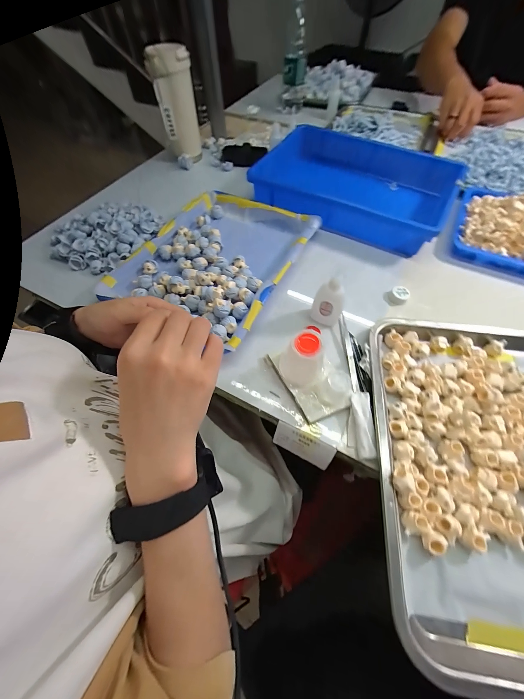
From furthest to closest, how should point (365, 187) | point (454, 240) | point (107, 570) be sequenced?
point (365, 187) → point (454, 240) → point (107, 570)

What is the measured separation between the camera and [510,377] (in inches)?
12.37

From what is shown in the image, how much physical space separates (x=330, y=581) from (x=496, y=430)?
351mm

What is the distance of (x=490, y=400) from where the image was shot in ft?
0.950

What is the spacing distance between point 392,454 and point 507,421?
143 millimetres

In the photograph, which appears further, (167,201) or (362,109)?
(362,109)

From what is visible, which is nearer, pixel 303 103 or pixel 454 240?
pixel 454 240

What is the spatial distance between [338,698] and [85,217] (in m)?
0.859

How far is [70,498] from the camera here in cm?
15.4

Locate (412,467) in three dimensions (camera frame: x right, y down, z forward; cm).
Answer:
(15.9, 12.5, 26.6)

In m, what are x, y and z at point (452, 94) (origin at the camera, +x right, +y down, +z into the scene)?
(0.466, -0.624, 0.614)

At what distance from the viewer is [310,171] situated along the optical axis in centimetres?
61.4

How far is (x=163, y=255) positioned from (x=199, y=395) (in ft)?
1.139

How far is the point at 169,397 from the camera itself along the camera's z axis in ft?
0.575

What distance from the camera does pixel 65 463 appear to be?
162 mm

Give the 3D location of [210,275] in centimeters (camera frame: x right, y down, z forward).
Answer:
(-8.0, -11.6, 39.2)

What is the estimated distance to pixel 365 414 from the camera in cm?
30.4

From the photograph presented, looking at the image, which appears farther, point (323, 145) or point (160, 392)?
point (323, 145)

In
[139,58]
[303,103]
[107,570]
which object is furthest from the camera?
[139,58]

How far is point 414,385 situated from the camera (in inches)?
12.37

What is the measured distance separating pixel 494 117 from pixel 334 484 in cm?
104.7

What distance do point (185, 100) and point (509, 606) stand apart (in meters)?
0.885

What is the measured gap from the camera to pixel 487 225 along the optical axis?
431mm
